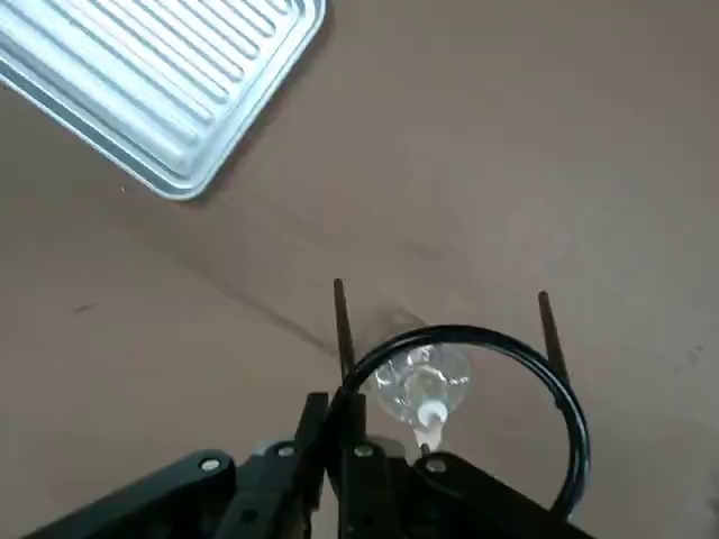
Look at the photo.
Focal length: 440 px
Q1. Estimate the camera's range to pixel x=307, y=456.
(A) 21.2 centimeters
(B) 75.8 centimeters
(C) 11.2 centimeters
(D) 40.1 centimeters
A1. C

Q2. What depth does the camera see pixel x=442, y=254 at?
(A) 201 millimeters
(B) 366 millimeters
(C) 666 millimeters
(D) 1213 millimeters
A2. B

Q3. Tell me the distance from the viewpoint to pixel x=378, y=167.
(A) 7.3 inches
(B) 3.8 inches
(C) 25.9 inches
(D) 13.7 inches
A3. D

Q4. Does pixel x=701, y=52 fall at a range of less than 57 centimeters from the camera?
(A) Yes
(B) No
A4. A

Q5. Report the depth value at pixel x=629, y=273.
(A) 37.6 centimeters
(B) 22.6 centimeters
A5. A

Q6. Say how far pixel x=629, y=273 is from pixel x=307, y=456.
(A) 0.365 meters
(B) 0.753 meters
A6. A

